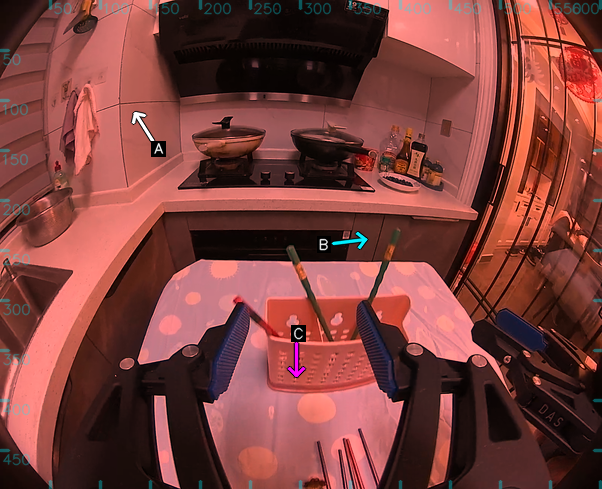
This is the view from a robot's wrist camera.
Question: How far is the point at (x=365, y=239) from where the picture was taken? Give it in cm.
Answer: 86.5 cm

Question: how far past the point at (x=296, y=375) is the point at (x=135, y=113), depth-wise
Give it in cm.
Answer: 31.0 cm

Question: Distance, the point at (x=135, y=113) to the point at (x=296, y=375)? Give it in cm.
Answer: 92.0 cm

